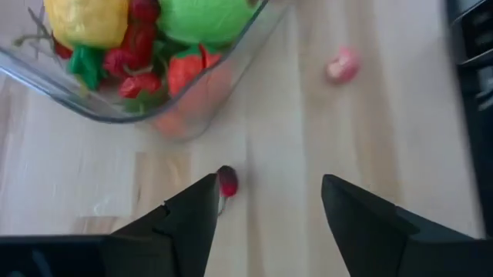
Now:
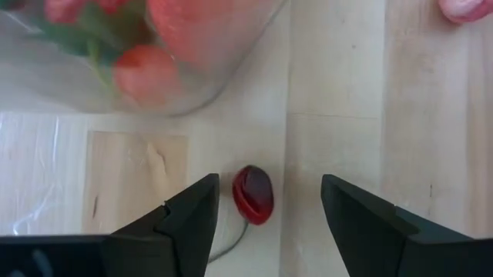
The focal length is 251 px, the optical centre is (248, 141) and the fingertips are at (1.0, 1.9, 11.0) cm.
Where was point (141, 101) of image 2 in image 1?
[165, 132]
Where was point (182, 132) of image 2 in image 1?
[187, 151]
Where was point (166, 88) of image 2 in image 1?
[178, 126]
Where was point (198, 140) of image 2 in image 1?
[196, 154]
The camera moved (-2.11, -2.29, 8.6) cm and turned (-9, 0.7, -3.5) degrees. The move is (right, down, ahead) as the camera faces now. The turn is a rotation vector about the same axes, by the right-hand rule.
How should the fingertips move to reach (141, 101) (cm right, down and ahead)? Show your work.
Same point in image 1: (165, 132)
Lens distortion: small
Corrected for the turn = (165, 132) rotated by (9, -0.7, 3.5) degrees = (162, 87)
Parallax in x = 162 - 141 = 21 px
Pixels from centre = 162 - 248 = -86 px
Depth = (focal length * move right - pixels from centre * move ahead) / parallax = (251 * (-2.11) - (-86) * 8.6) / 21 = (-529.61 - (-739.6)) / 21 = 209.99 / 21 = 10.0 cm
Right of the camera = (x - centre x) * depth / focal length = (141 - 248) * 10.0 / 251 = -4.3 cm
Down from the camera = (y - centre y) * depth / focal length = (101 - 141) * 10.0 / 251 = -1.6 cm
Offset = (right, down, depth) - fingertips = (-4.3, -1.6, 10.0) - (1.0, 1.9, 11.0) = (-5.3, -3.5, -1.0) cm
Between the fingers? no
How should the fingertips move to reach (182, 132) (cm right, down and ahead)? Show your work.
Same point in image 1: (187, 151)
Lens distortion: small
Corrected for the turn = (187, 151) rotated by (9, -0.7, 3.5) degrees = (184, 108)
Parallax in y = 108 - 132 = -24 px
Pixels from centre = 108 - 141 = -33 px
Depth = (focal length * move down - pixels from centre * move ahead) / parallax = (251 * (-2.29) - (-33) * 8.6) / (-24) = (-574.79 - (-283.8)) / (-24) = -290.99 / (-24) = 12.1 cm
Right of the camera = (x - centre x) * depth / focal length = (182 - 248) * 12.1 / 251 = -3.2 cm
Down from the camera = (y - centre y) * depth / focal length = (132 - 141) * 12.1 / 251 = -0.4 cm
Offset = (right, down, depth) - fingertips = (-3.2, -0.4, 12.1) - (1.0, 1.9, 11.0) = (-4.2, -2.3, 1.1) cm
Between the fingers? no
